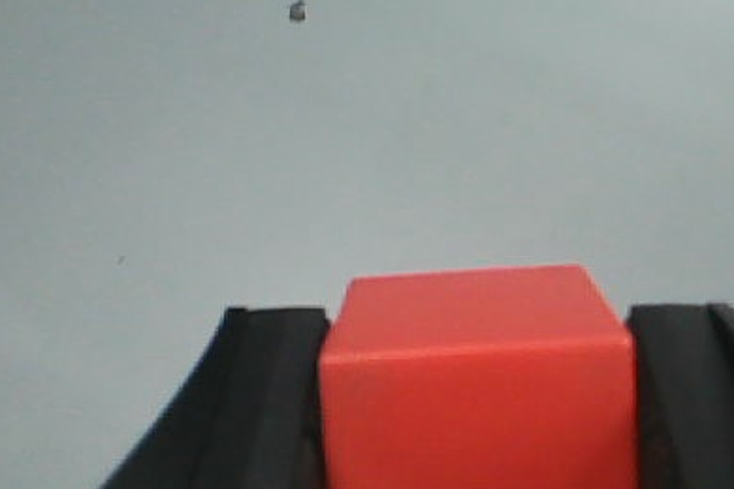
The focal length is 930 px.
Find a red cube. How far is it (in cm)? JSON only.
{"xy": [480, 441], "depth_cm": 9.9}
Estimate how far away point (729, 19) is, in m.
1.194
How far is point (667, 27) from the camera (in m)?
1.189
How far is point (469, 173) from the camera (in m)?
1.003
